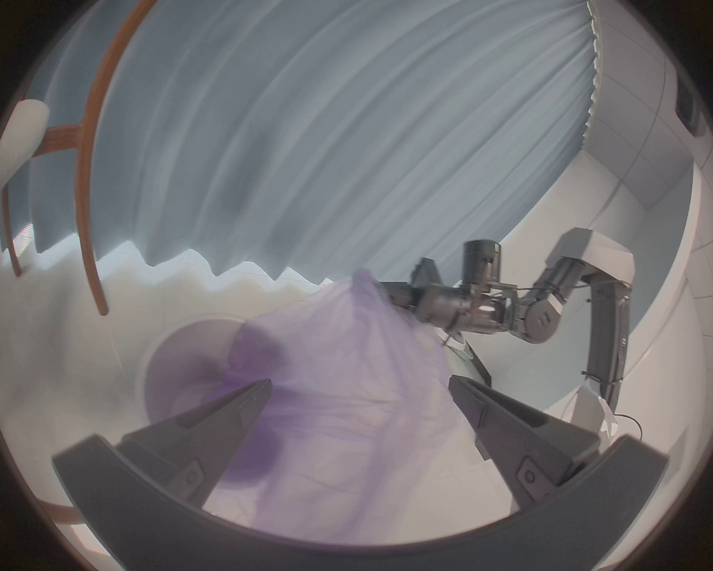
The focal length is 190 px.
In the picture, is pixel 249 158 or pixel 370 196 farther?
pixel 370 196

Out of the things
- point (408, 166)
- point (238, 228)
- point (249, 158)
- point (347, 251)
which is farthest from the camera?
point (347, 251)

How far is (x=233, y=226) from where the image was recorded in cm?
43.7

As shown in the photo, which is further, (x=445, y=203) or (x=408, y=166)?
(x=445, y=203)

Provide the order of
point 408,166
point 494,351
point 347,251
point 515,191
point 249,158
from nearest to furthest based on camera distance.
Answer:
point 249,158, point 408,166, point 347,251, point 515,191, point 494,351

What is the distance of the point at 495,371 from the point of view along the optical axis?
1.612m

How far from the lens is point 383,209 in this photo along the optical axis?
673 millimetres

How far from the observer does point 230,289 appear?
0.555 metres

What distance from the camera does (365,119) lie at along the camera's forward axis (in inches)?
17.13

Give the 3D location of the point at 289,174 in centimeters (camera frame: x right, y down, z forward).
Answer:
(-18.9, -31.5, 47.6)

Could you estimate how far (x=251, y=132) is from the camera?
33.9 centimetres

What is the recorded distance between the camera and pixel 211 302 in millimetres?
475

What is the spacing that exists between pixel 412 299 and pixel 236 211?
46.8 cm

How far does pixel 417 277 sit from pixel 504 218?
1.628 meters

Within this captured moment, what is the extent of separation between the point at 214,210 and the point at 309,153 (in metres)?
0.306

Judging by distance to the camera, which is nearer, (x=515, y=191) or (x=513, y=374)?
(x=515, y=191)

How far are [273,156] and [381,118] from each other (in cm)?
32.1

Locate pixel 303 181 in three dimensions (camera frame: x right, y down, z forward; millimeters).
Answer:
(-159, -316, 522)

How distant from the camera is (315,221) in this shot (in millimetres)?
574

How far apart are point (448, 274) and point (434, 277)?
1494mm

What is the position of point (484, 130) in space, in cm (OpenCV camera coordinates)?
(52.4, -63.4, 55.3)

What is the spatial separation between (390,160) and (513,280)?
6.141ft

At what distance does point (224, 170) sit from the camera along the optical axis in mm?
379
